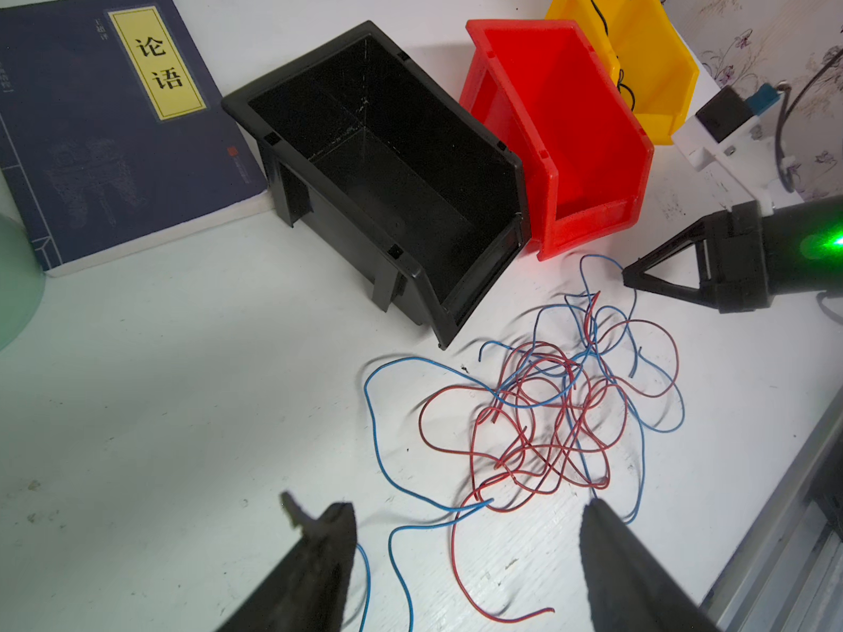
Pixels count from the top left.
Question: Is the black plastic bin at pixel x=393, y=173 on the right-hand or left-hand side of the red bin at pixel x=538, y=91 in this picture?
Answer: left

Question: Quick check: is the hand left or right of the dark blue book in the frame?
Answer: right

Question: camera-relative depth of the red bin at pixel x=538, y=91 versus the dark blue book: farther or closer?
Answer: farther

